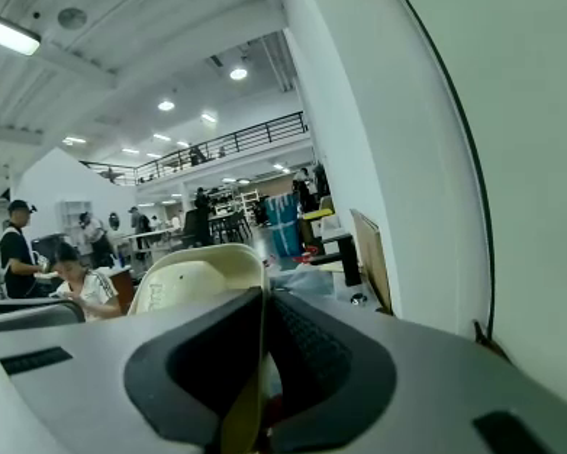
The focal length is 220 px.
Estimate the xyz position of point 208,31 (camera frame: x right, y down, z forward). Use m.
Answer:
(-0.711, -1.808, 1.450)

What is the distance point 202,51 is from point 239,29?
42.3cm

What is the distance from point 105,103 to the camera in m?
1.814

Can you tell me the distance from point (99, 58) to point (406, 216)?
280.1cm

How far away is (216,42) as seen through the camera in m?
1.495

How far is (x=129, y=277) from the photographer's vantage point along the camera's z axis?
2122mm

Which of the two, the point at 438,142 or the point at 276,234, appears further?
the point at 276,234

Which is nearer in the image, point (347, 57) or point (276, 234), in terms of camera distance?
point (347, 57)

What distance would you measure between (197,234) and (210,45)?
233.5cm

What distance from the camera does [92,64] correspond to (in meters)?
1.360

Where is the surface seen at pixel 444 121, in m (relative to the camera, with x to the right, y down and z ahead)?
(0.377, -0.222, 0.400)

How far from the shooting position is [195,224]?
2972 mm

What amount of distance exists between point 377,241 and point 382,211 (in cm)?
13.3

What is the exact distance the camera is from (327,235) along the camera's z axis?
5.859 ft

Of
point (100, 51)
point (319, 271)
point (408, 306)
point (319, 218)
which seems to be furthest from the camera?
point (319, 218)

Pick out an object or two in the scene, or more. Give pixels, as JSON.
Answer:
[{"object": "dish", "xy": [186, 277]}]

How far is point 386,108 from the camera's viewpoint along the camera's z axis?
0.418 meters

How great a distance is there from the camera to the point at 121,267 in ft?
6.876
